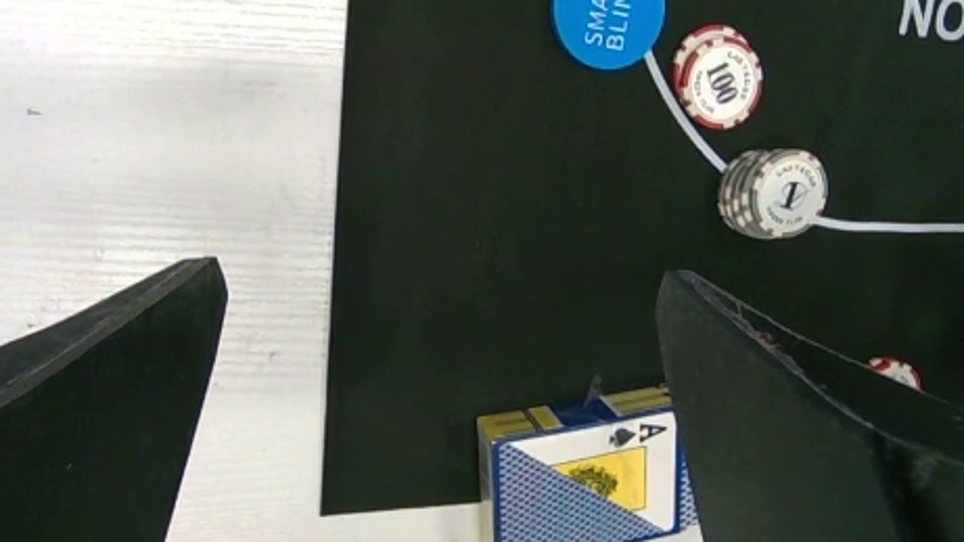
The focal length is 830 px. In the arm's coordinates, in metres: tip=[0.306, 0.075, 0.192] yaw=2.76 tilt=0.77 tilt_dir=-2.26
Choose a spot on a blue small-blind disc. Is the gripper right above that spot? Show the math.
Blue small-blind disc: pixel (609, 7)
Where the gripper would land: (325, 164)
Error right in the picture ~ 0.117 m
Error up in the picture ~ 0.062 m
Picture right, in the arm's axes = (cos(yaw), sin(yaw)) = (cos(2.76), sin(2.76)) = (-0.928, 0.372)
Picture up, in the arm's axes = (-sin(yaw), cos(yaw)) = (-0.372, -0.928)
Move = error right * picture right + error up * picture up = 0.117 * (-0.928, 0.372) + 0.062 * (-0.372, -0.928) = (-0.132, -0.014) m
Goal = tip + move = (0.306, 0.075) + (-0.132, -0.014) = (0.174, 0.061) m
Distance to move = sqrt((-0.132)**2 + (-0.014)**2) = 0.133 m
Lined up (within 0.02 m)? 0.133 >= 0.02, so no
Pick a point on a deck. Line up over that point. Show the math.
Deck: pixel (584, 486)
Where the gripper would land: (325, 164)
Error right in the picture ~ 0.106 m
Error up in the picture ~ -0.142 m
Picture right, in the arm's axes = (cos(yaw), sin(yaw)) = (cos(2.76), sin(2.76)) = (-0.928, 0.372)
Picture up, in the arm's axes = (-sin(yaw), cos(yaw)) = (-0.372, -0.928)
Move = error right * picture right + error up * picture up = 0.106 * (-0.928, 0.372) + (-0.142) * (-0.372, -0.928) = (-0.046, 0.171) m
Goal = tip + move = (0.306, 0.075) + (-0.046, 0.171) = (0.260, 0.246) m
Distance to move = sqrt((-0.046)**2 + 0.171**2) = 0.177 m
Lined up before the move (within 0.02 m)? 0.177 >= 0.02, so no
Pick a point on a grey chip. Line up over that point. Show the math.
Grey chip: pixel (772, 193)
Where the gripper would land: (325, 164)
Error right in the picture ~ 0.194 m
Error up in the picture ~ -0.017 m
Picture right, in the arm's axes = (cos(yaw), sin(yaw)) = (cos(2.76), sin(2.76)) = (-0.928, 0.372)
Picture up, in the arm's axes = (-sin(yaw), cos(yaw)) = (-0.372, -0.928)
Move = error right * picture right + error up * picture up = 0.194 * (-0.928, 0.372) + (-0.017) * (-0.372, -0.928) = (-0.174, 0.088) m
Goal = tip + move = (0.306, 0.075) + (-0.174, 0.088) = (0.132, 0.163) m
Distance to move = sqrt((-0.174)**2 + 0.088**2) = 0.195 m
Lined up before the move (within 0.02 m)? 0.195 >= 0.02, so no
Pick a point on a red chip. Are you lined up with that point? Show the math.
Red chip: pixel (718, 74)
Where the gripper would land: (325, 164)
Error right in the picture ~ 0.170 m
Error up in the picture ~ 0.035 m
Picture right, in the arm's axes = (cos(yaw), sin(yaw)) = (cos(2.76), sin(2.76)) = (-0.928, 0.372)
Picture up, in the arm's axes = (-sin(yaw), cos(yaw)) = (-0.372, -0.928)
Move = error right * picture right + error up * picture up = 0.170 * (-0.928, 0.372) + 0.035 * (-0.372, -0.928) = (-0.171, 0.031) m
Goal = tip + move = (0.306, 0.075) + (-0.171, 0.031) = (0.135, 0.106) m
Distance to move = sqrt((-0.171)**2 + 0.031**2) = 0.174 m
Lined up (within 0.02 m)? 0.174 >= 0.02, so no
